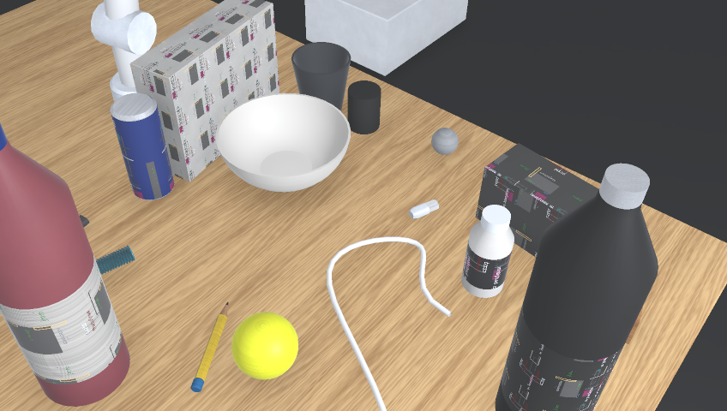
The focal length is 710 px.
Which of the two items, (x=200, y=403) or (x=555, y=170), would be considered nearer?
(x=200, y=403)

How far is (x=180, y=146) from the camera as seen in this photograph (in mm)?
894

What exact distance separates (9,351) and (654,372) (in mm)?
671

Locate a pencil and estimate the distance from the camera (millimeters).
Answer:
[209,350], 736 millimeters

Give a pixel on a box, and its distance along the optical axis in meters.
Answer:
(208, 77), 0.886 meters

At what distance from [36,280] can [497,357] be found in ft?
1.484

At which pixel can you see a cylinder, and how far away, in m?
(363, 107), 0.981 m

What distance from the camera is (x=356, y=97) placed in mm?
976

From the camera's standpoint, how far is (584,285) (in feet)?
1.687

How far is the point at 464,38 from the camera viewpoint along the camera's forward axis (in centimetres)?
251.3

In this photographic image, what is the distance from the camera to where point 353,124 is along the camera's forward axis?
1008 millimetres

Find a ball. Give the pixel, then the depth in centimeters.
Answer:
(265, 345), 68.2 centimeters

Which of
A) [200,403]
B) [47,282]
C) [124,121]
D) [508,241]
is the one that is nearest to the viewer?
[47,282]

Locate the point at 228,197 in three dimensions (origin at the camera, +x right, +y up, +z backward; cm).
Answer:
(-17.3, 1.0, -91.5)

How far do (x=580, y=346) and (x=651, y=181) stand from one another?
5.181 ft

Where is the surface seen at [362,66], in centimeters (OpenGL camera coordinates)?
(-0.4, 46.4, -237.0)

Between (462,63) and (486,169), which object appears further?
(462,63)

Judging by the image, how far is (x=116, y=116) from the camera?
32.21 inches

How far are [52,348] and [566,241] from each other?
1.470 feet

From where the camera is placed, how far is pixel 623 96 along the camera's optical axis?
7.477 feet

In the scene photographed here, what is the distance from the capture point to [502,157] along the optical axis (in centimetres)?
85.2
